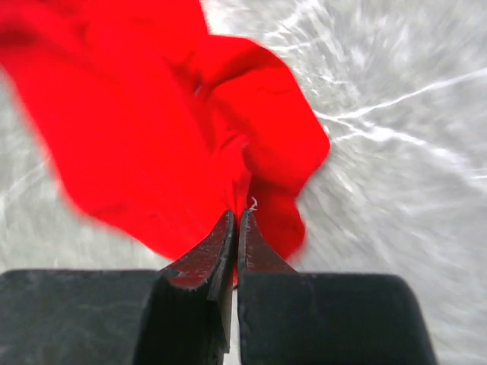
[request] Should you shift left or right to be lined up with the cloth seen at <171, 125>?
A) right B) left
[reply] B
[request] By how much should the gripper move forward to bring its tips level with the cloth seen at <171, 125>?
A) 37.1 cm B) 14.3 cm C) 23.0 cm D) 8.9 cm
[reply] B
